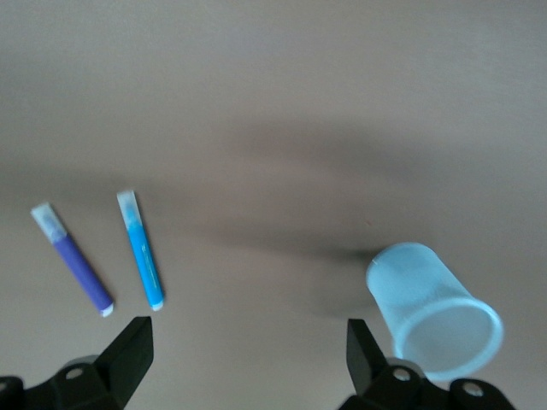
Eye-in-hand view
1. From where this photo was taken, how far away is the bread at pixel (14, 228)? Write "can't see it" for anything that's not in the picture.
can't see it
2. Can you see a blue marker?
yep
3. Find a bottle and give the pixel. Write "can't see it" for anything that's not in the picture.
can't see it
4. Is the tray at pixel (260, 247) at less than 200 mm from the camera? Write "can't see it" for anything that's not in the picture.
can't see it
